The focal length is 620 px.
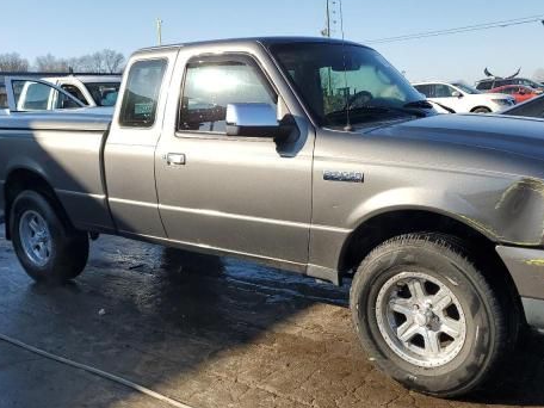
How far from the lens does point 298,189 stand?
3.68 meters

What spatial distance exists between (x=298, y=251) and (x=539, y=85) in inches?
1197

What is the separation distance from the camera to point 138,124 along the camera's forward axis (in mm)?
4657

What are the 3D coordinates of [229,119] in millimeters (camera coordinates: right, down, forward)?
(-242, -484, 3621)

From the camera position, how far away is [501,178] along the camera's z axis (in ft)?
9.63

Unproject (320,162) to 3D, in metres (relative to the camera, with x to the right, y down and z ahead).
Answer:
(0.28, -0.24, 3.57)

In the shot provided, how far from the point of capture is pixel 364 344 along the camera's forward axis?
348cm

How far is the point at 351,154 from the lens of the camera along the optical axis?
3450 mm

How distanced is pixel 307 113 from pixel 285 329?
1.58 m

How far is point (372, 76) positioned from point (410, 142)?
1.18 meters

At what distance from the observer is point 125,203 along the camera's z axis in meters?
4.76

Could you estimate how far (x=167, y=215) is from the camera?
4.46 m

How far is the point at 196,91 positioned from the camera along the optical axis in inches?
171

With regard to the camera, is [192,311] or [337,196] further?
[192,311]

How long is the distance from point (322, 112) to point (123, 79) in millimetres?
1850

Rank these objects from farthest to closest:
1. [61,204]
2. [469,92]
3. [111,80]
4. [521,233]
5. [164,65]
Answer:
[469,92]
[111,80]
[61,204]
[164,65]
[521,233]

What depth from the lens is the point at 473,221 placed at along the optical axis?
3.00m

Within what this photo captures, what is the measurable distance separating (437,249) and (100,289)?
348 cm

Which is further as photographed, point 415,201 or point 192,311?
point 192,311

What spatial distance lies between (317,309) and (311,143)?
1624 millimetres

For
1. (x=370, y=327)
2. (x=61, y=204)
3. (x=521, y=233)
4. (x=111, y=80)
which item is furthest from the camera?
(x=111, y=80)

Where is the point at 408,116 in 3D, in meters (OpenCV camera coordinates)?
(0.89, -0.57, 4.03)

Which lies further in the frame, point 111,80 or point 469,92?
point 469,92
